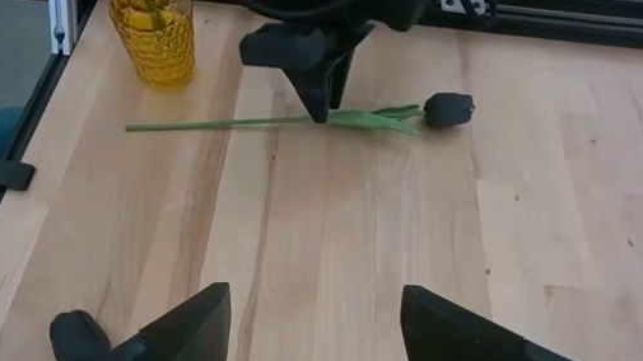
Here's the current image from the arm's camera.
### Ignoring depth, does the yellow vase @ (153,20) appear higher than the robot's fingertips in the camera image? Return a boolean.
True.

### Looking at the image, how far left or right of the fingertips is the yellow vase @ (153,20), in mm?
I'd say 122 mm left.

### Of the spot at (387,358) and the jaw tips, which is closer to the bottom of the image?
The spot at (387,358) is nearer the bottom of the image than the jaw tips.

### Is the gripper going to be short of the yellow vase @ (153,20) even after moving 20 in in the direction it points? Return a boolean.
false

